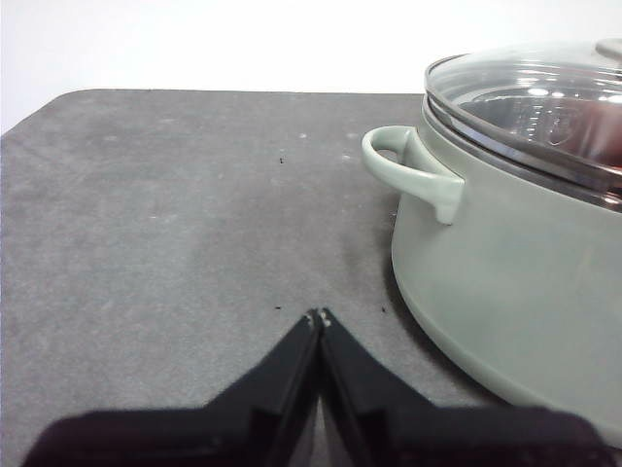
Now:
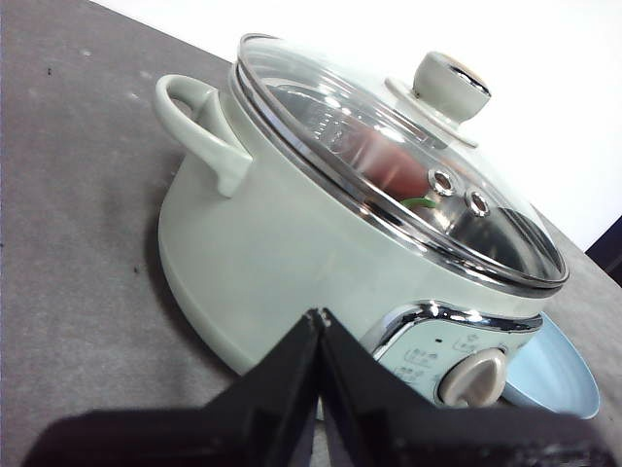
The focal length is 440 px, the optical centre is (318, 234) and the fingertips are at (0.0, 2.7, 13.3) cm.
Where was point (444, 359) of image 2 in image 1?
out of view
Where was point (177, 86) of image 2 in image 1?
[379, 137]
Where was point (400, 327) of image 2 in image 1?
out of view
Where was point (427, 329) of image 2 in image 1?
out of view
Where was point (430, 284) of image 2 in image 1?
out of view
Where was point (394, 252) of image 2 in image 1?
out of view
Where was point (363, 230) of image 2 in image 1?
[616, 221]
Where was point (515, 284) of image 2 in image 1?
out of view
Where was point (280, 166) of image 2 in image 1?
[495, 179]
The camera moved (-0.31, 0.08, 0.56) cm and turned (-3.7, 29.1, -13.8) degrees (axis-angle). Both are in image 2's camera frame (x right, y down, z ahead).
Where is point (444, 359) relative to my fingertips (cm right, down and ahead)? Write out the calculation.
In image 1: out of view, so can't triangulate
Depth by eye ~ 21.0 cm
Right of the camera = (x - centre x) * depth / focal length = (444 - 318) * 21.0 / 440 = 6.0 cm
Down from the camera = (y - centre y) * depth / focal length = (359 - 234) * 21.0 / 440 = 6.0 cm
From the fingertips = (right, down, depth) - fingertips = (6.0, 6.0, 21.0) - (0.0, 2.7, 13.3) = (6.0, 3.3, 7.7) cm
Would the fingertips close on that exact spot? no
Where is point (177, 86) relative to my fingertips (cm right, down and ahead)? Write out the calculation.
In image 1: (379, 137)
Lens distortion: small
Corrected for the turn = (379, 137) rotated by (3.7, -29.1, 13.8) degrees = (176, 91)
Parallax in y = 91 - 86 = 5 px, too small to triangulate
Depth by eye ~ 22.5 cm
Right of the camera = (x - centre x) * depth / focal length = (177 - 318) * 22.5 / 440 = -7.2 cm
Down from the camera = (y - centre y) * depth / focal length = (86 - 234) * 22.5 / 440 = -7.6 cm
From the fingertips = (right, down, depth) - fingertips = (-7.2, -7.6, 22.5) - (0.0, 2.7, 13.3) = (-7.2, -10.3, 9.2) cm
Would the fingertips close on that exact spot? no
